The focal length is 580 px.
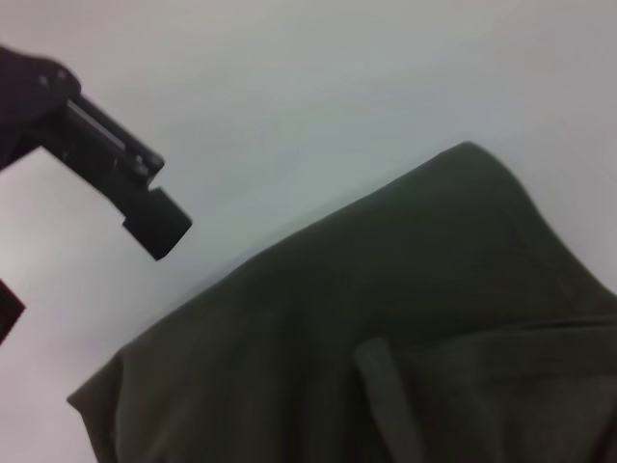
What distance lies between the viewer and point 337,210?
342 mm

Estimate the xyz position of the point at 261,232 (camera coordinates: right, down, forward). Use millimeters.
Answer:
(-30, 0, 334)

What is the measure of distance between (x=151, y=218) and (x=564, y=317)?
217mm

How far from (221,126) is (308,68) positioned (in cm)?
7.7

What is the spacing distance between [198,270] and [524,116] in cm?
22.7

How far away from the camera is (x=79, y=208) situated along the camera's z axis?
0.35 meters

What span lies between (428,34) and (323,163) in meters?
0.14

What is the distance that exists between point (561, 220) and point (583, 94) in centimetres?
10.5

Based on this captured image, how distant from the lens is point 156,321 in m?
0.31

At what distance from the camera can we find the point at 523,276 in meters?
0.31

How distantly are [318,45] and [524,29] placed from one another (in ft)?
0.48

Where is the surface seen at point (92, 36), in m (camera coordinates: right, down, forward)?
(-0.167, -0.148, 0.444)

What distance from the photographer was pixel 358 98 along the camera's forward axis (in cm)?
39.3

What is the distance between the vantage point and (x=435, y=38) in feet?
1.39

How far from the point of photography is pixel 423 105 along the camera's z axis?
38.6 centimetres

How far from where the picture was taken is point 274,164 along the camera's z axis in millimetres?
363

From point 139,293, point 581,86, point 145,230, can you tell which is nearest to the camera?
point 145,230

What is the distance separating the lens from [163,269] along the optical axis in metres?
0.32

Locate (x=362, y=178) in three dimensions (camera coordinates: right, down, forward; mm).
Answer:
(29, -33, 354)

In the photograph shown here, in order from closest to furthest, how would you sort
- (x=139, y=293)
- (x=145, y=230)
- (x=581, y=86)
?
(x=145, y=230) < (x=139, y=293) < (x=581, y=86)

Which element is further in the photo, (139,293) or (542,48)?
(542,48)

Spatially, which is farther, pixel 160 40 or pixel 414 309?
pixel 160 40
